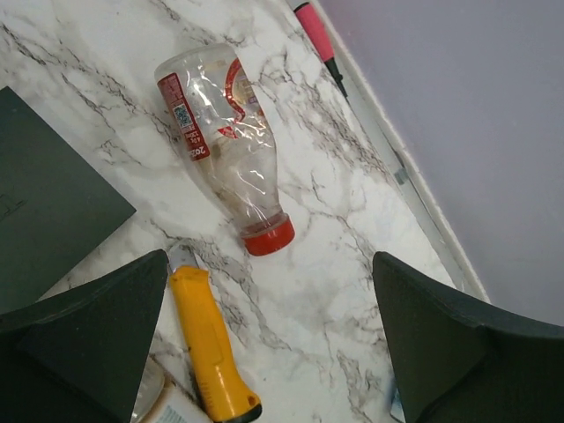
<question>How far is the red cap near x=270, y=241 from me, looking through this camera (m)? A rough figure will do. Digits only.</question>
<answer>0.26</answer>
